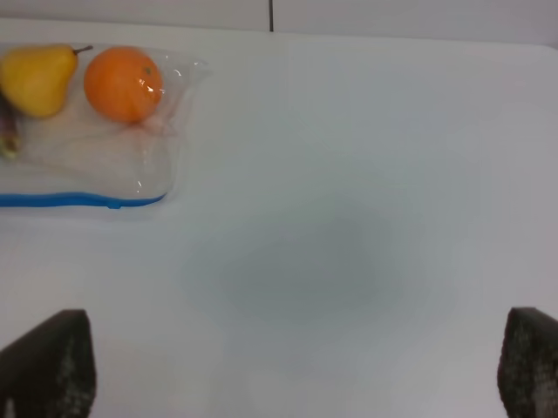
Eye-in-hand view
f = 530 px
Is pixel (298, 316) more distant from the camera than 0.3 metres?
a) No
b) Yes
b) Yes
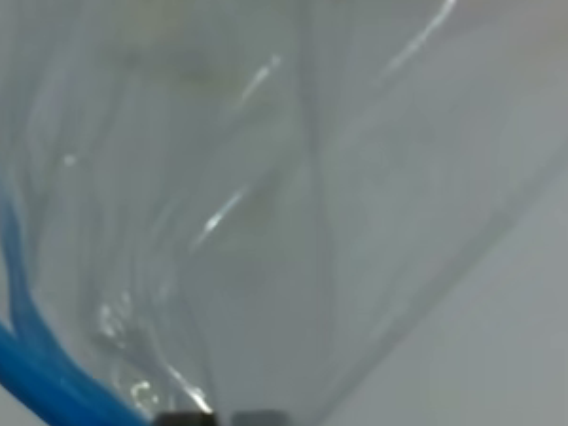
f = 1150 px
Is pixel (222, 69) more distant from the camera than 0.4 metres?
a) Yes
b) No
b) No
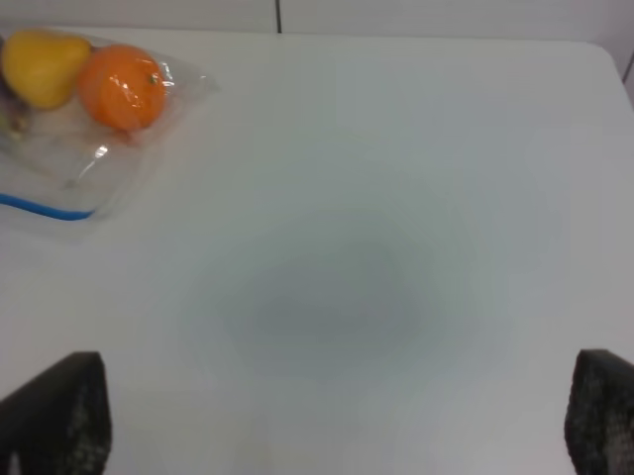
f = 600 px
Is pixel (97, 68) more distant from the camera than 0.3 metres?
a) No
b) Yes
b) Yes
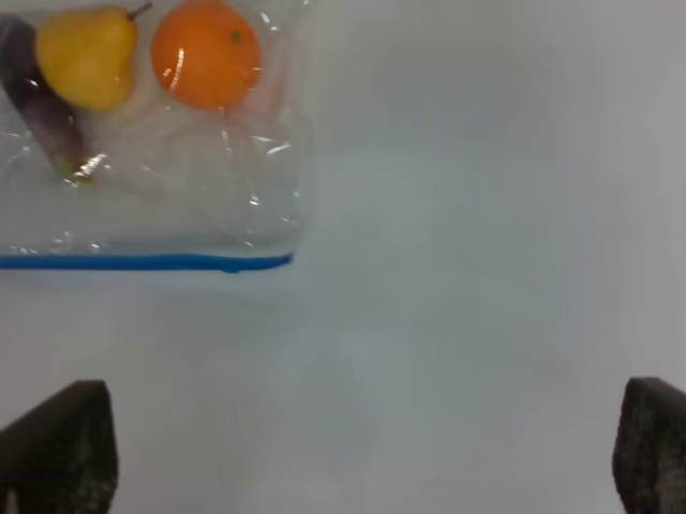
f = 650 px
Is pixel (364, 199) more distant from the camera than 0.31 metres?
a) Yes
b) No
a) Yes
